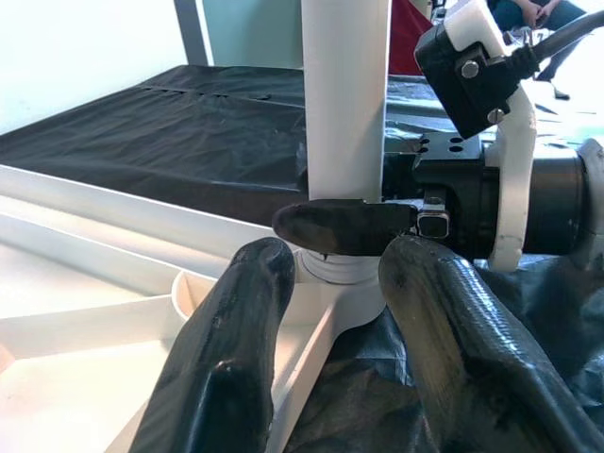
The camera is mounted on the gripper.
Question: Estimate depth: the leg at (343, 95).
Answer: I'd say 15.8 cm.

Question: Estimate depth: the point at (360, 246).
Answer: I'd say 17.3 cm.

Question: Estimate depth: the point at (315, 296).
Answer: I'd say 20.8 cm.

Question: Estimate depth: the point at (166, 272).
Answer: I'd say 21.8 cm.

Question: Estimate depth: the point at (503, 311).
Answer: I'd say 6.4 cm.

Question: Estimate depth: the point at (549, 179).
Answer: I'd say 15.1 cm.

